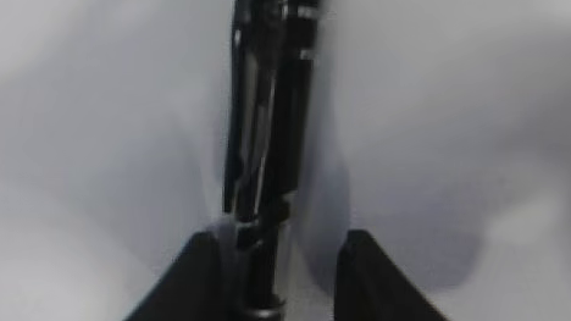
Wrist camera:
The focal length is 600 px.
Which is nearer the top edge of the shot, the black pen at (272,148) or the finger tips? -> the black pen at (272,148)
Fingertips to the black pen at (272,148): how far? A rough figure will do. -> 0.02 m
